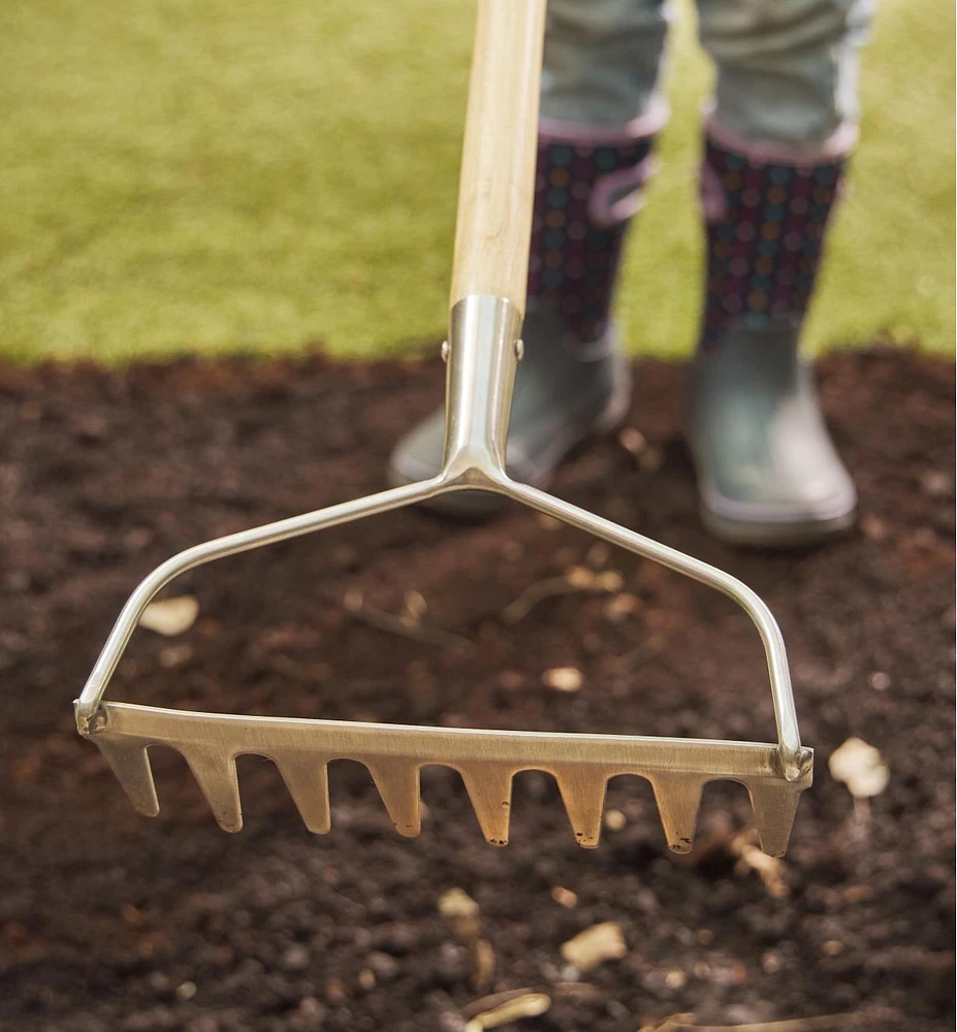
[request] Estimate how far from the lens the boot sole @ x=775, y=530 is.
A. 139 cm
B. 85 cm
[reply] B
[request] Which of these is closer to the viewer: the dry leaf fragment @ x=595, y=946 or the twig in soil @ x=403, y=623?
A. the twig in soil
B. the dry leaf fragment
[reply] B
[request] How far is the dry leaf fragment @ x=595, y=946 to the boot sole @ x=775, y=530?
A. 26 cm
B. 49 cm
[reply] A
[request] depth from camera for the metal rake head @ x=452, y=749
A. 56 cm
B. 30 cm
C. 17 cm
[reply] A
[request] Estimate the camera's range to the metal ferrule.
A. 14 cm
B. 7 cm
C. 58 cm
D. 29 cm
[reply] C
[request] need distance the rubber boot @ x=763, y=356 to the metal ferrule @ x=479, y=387
A. 34 cm
B. 18 cm
[reply] A
[request] I need to know which of pixel x=465, y=473 and pixel x=51, y=529 is farther from the camera.
A. pixel x=465, y=473
B. pixel x=51, y=529
[reply] B
[request] Given 200 cm, is the rubber boot @ x=763, y=356 nearer the camera than that?
A. Yes
B. No
[reply] A
